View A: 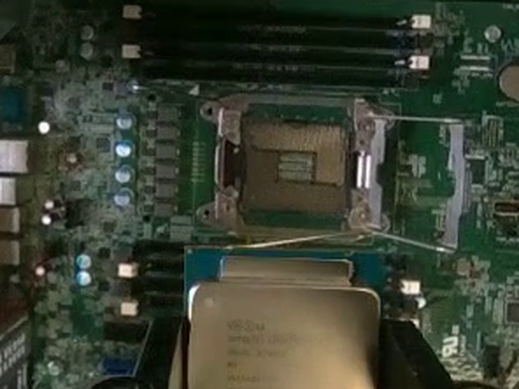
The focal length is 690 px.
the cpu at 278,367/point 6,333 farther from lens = point 6,333
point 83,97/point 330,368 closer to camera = point 330,368
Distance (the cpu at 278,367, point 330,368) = 1 cm
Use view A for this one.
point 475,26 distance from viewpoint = 36 cm
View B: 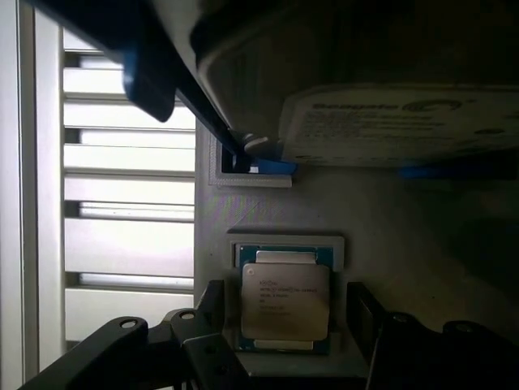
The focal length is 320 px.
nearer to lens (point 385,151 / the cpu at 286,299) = point 385,151
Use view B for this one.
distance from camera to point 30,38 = 17 cm
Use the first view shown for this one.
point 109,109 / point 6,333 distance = 13 cm
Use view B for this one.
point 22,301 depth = 18 cm
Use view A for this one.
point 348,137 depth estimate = 37 cm
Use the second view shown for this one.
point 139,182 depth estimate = 17 cm
